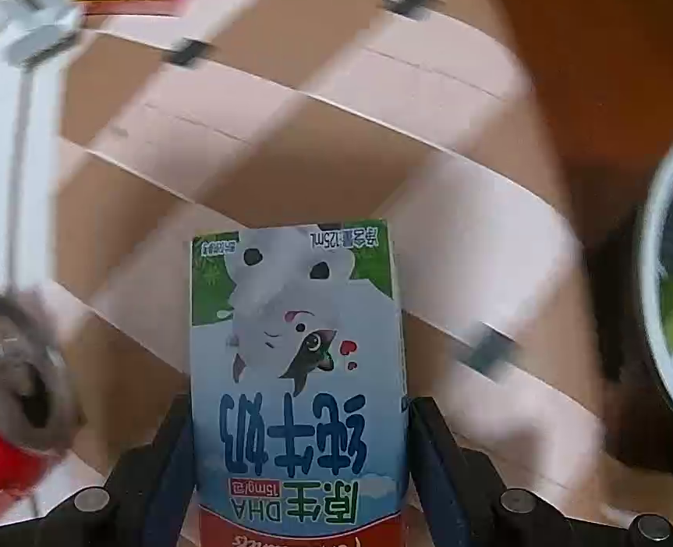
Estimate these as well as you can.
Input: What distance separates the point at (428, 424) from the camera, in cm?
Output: 10.2 cm, roughly.
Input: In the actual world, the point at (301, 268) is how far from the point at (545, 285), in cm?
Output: Just about 7.1 cm.
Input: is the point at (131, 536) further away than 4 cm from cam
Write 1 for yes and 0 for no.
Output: 1
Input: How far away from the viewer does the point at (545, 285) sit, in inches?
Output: 5.1 in from the camera.
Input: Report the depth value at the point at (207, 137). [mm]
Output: It's 151 mm away.
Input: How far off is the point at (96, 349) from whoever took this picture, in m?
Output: Around 0.145 m.
